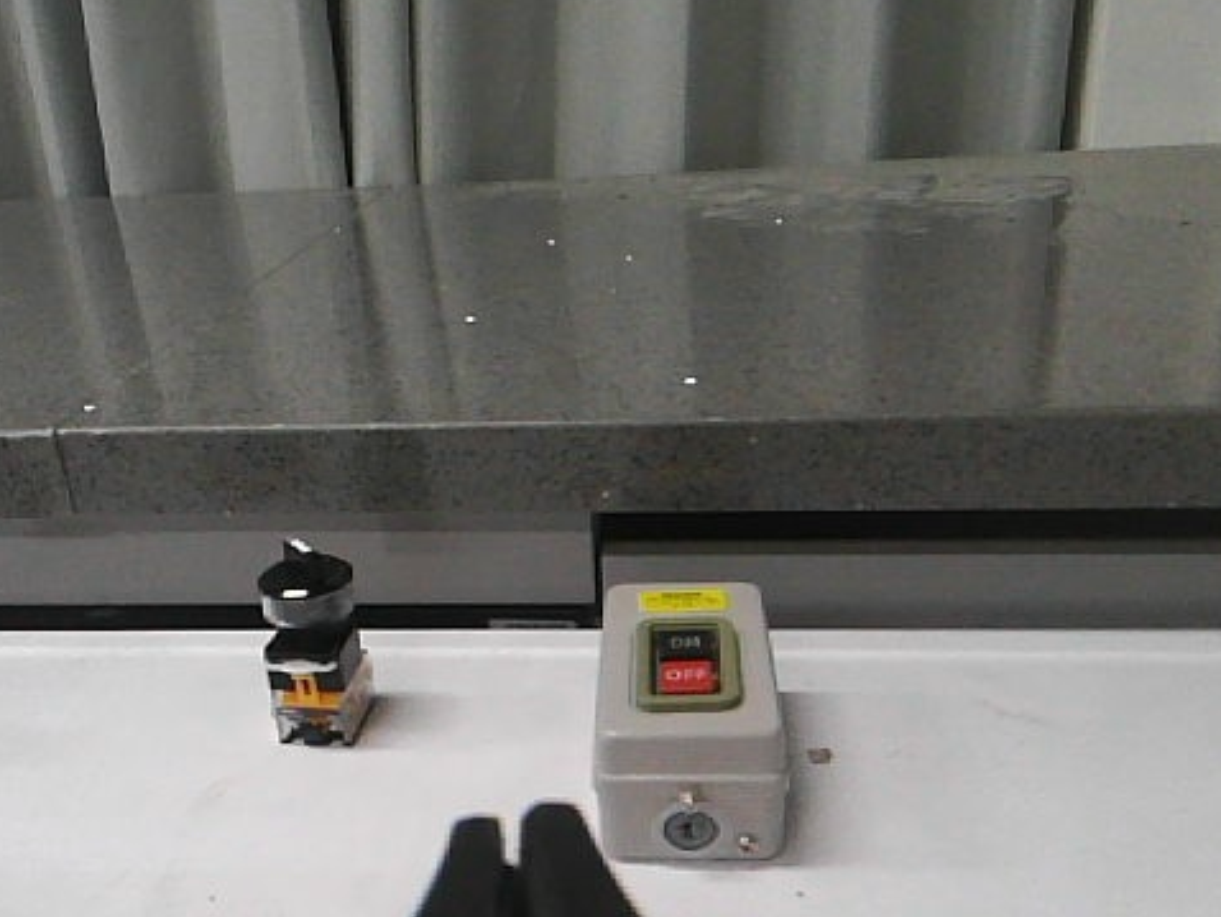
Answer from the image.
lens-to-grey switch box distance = 15.0 in
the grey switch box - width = 2.2 in
